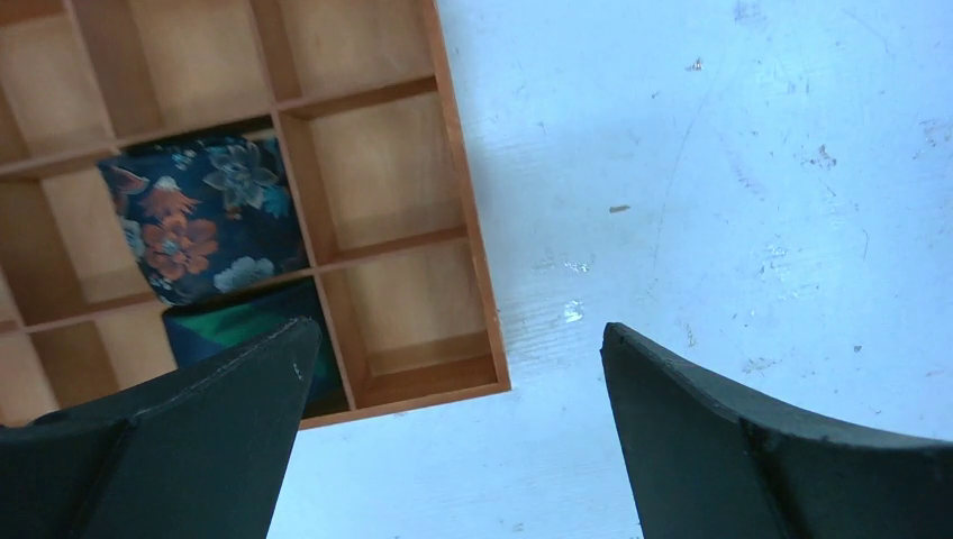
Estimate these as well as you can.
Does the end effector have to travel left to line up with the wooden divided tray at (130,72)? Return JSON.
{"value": true}
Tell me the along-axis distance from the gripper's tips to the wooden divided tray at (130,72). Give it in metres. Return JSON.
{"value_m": 0.170}
